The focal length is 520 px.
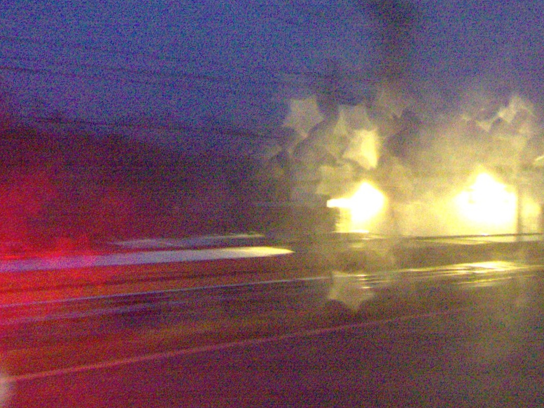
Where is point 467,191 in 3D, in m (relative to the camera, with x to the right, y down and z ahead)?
(20.05, -1.23, 52.37)

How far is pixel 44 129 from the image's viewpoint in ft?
157

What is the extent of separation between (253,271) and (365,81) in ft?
17.8

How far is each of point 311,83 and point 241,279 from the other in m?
7.64

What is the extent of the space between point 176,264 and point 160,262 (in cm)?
20

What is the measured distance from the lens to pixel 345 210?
69.0 metres

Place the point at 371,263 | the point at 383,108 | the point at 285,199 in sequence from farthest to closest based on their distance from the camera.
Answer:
1. the point at 285,199
2. the point at 383,108
3. the point at 371,263

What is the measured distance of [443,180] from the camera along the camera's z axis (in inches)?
2167

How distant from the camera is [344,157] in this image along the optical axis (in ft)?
229

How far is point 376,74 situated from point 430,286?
4.23 m

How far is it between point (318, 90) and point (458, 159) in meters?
44.8

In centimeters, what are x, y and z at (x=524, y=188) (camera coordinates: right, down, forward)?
(2327, -143, 4699)

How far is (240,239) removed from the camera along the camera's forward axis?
26.5ft

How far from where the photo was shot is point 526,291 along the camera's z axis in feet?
27.4

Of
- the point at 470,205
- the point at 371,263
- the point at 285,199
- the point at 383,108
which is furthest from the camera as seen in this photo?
the point at 285,199

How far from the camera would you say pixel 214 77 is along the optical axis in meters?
11.7

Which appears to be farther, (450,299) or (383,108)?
(383,108)

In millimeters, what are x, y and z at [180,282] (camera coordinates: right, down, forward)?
(-1039, 860, 5918)

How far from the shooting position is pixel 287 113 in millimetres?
12862

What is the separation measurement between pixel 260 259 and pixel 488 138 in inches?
1936

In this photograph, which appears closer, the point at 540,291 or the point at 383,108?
the point at 540,291

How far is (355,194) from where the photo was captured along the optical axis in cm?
6823
